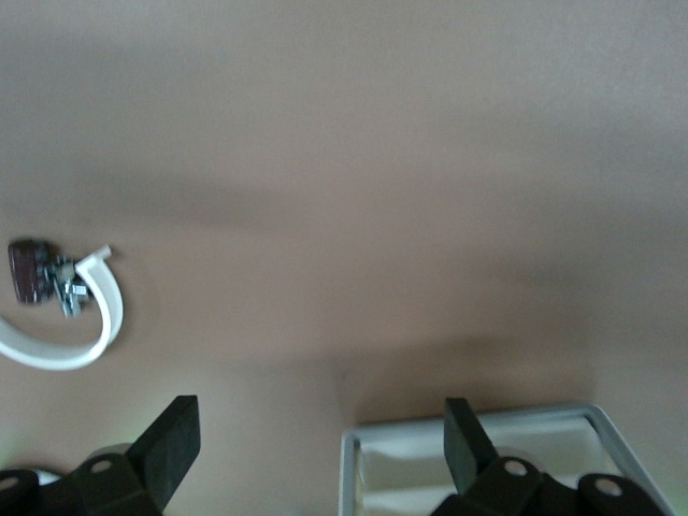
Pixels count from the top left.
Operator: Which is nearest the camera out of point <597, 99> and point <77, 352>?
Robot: It's point <597, 99>.
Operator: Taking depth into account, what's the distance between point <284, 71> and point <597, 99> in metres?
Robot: About 0.241 metres apart.
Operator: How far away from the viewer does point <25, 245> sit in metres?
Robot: Looks like 0.385 metres.
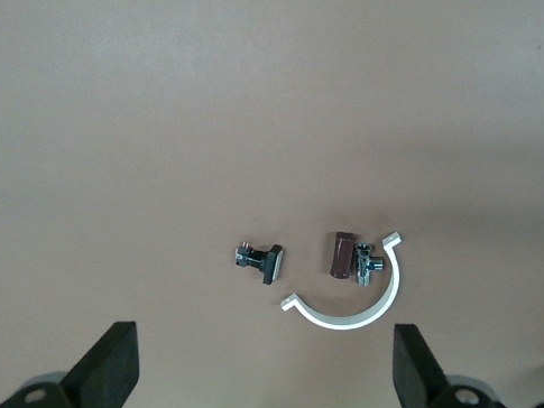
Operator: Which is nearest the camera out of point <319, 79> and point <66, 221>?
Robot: It's point <319, 79>.
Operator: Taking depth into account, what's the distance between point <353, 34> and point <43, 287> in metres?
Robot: About 0.596 metres apart.
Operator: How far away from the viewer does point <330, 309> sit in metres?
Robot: Looks like 0.657 metres.
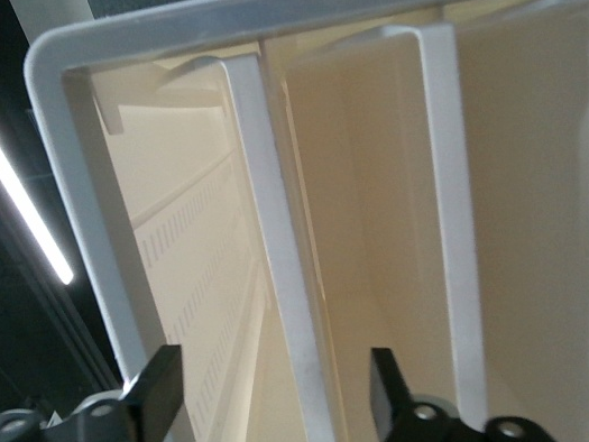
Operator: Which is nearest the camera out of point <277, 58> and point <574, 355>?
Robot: It's point <277, 58>.
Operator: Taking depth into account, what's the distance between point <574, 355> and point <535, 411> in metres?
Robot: About 0.069 metres apart.
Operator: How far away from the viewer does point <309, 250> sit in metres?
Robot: Looks like 0.178 metres.
